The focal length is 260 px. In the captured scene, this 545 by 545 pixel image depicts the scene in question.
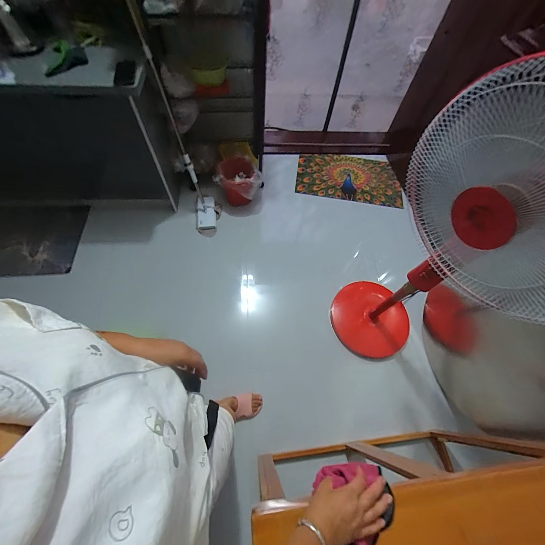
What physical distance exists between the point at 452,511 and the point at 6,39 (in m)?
2.08

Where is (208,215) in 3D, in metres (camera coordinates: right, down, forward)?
(-0.430, -0.384, 1.734)

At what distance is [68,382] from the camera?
21.0 cm

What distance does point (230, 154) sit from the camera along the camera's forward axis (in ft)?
5.47

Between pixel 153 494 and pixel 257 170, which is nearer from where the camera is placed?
pixel 153 494

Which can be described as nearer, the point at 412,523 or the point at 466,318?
the point at 412,523

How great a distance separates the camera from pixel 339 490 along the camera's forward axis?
468 mm

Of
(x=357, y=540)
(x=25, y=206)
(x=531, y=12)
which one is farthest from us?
(x=25, y=206)

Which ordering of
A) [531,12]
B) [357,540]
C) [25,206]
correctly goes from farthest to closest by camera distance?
[25,206] > [531,12] > [357,540]

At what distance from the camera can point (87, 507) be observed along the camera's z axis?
158 mm

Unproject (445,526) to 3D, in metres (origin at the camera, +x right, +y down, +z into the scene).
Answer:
(0.327, 0.481, 0.485)

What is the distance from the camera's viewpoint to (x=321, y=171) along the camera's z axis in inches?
81.09

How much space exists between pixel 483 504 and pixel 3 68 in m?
2.50

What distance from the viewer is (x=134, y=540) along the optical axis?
0.552 ft

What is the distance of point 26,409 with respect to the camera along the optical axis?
169mm

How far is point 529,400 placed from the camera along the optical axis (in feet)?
4.14

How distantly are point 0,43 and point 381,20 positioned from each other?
2.18 metres

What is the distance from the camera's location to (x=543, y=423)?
120.8 centimetres

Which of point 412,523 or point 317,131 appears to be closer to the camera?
point 412,523

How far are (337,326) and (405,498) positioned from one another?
1304 millimetres

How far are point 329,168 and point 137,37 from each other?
1.45 m

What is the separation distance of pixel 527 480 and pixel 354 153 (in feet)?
7.30

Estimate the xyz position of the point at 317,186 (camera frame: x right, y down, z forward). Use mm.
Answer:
(358, -679, 2023)
